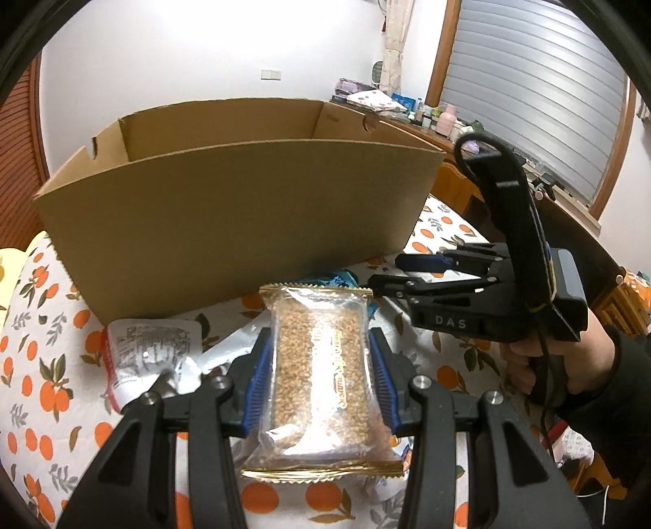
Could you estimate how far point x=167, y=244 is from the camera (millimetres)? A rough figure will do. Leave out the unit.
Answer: 125
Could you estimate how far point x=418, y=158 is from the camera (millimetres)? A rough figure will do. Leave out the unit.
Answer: 177
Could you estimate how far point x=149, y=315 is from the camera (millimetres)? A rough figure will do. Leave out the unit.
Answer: 153
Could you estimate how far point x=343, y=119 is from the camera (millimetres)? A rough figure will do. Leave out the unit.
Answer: 297
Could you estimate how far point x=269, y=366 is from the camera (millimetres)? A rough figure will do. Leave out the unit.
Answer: 100
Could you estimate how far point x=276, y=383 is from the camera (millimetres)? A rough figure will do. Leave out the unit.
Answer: 97
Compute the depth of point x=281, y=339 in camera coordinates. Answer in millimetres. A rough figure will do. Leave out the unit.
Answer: 111
